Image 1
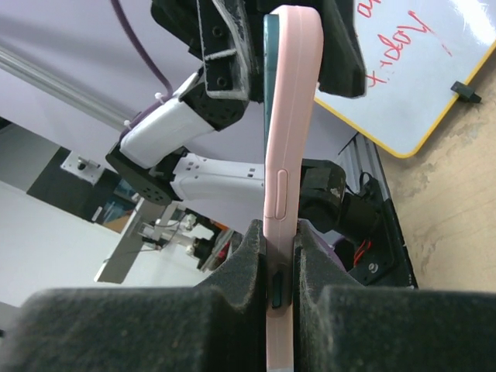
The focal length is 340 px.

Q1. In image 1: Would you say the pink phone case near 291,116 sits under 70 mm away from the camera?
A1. No

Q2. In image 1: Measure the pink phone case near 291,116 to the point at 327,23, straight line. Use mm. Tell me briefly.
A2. Estimated: 106 mm.

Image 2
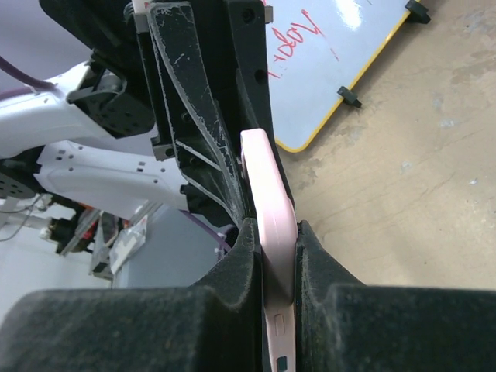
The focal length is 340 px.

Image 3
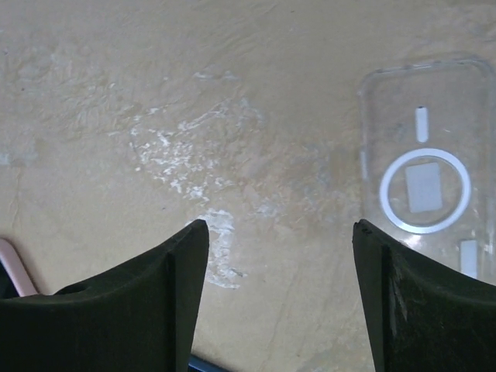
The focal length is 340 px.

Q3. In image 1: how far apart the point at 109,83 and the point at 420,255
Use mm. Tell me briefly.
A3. That's roughly 712 mm.

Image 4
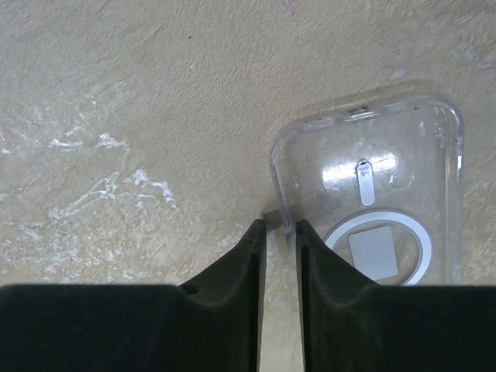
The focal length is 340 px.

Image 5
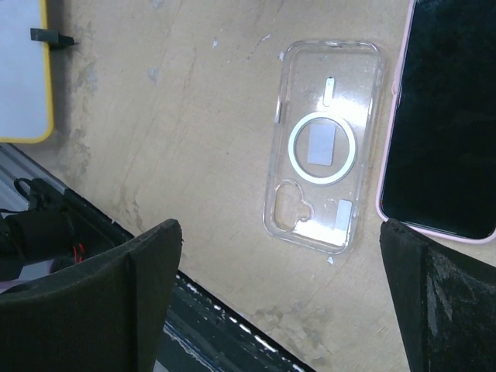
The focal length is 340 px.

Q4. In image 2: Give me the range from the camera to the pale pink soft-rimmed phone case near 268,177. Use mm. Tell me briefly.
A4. It's about 125 mm away.

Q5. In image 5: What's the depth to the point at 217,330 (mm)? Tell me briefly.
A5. Roughly 333 mm.

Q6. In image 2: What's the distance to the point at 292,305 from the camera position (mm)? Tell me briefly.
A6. Roughly 116 mm.

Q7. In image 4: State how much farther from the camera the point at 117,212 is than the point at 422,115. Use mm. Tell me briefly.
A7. Just about 23 mm.

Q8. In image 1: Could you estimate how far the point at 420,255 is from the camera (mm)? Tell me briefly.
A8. I'd say 397 mm.

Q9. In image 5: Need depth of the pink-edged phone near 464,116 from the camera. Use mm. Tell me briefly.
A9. 185 mm from the camera.

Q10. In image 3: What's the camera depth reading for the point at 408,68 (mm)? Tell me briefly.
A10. Looks like 186 mm.

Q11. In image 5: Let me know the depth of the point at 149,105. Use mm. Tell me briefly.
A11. It's about 361 mm away.

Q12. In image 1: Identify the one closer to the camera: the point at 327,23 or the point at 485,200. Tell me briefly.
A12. The point at 327,23 is closer.

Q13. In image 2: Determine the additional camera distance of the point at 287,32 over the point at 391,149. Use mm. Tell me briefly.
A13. The gap is 90 mm.

